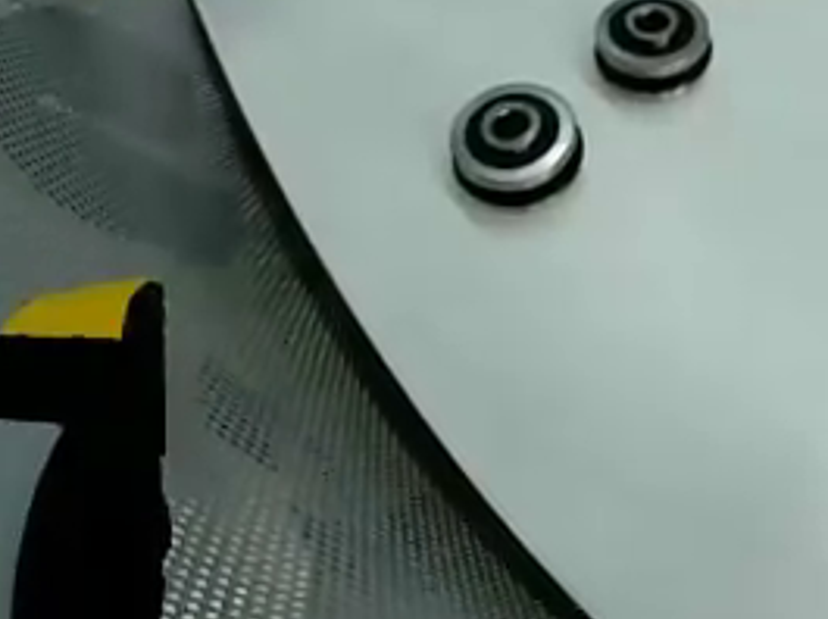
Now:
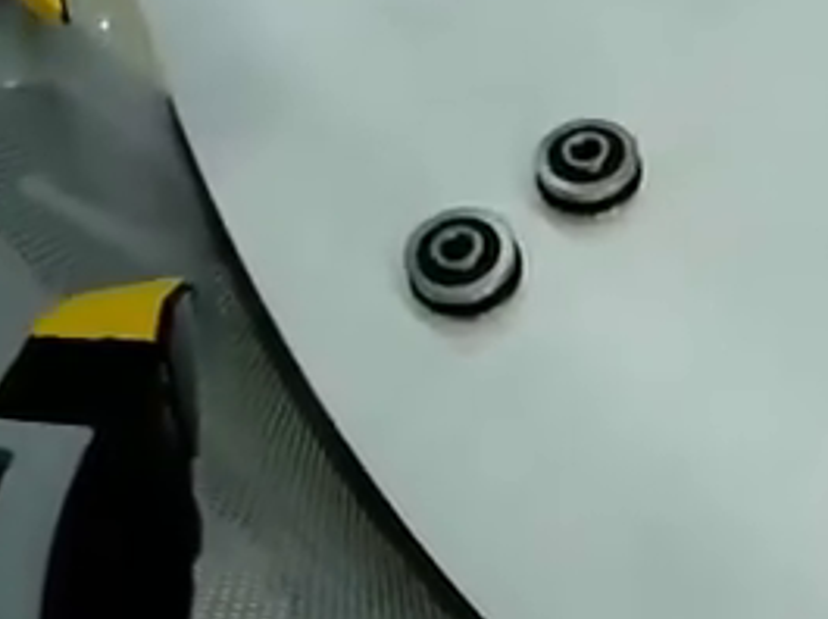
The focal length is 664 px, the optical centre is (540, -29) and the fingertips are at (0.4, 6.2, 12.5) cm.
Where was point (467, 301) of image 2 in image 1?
[520, 188]
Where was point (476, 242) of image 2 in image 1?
[532, 120]
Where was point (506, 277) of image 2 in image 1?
[565, 161]
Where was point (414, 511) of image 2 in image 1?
[456, 437]
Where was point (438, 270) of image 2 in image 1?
[489, 151]
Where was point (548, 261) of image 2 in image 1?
[609, 144]
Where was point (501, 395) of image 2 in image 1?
[552, 302]
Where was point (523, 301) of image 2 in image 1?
[582, 189]
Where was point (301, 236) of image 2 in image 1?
[331, 126]
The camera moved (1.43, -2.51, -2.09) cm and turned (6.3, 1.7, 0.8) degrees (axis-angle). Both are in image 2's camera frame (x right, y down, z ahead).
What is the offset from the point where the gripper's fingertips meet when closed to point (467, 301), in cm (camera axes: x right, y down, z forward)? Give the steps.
Same point in image 1: (520, 188)
Lens distortion: too large to triangulate
Depth by eye ≈ 21.1 cm
Right of the camera ≈ -2.6 cm
Down from the camera ≈ 11.5 cm
Offset = (right, down, depth) - fingertips = (-2.6, 11.5, 21.1) - (0.4, 6.2, 12.5) = (-3.0, 5.3, 8.6) cm
Between the fingers? no
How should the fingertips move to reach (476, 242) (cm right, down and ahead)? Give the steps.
Same point in image 1: (532, 120)
Lens distortion: too large to triangulate
Depth by eye ≈ 22.8 cm
Right of the camera ≈ -2.3 cm
Down from the camera ≈ 9.9 cm
Offset = (right, down, depth) - fingertips = (-2.3, 9.9, 22.8) - (0.4, 6.2, 12.5) = (-2.7, 3.7, 10.3) cm
Between the fingers? no
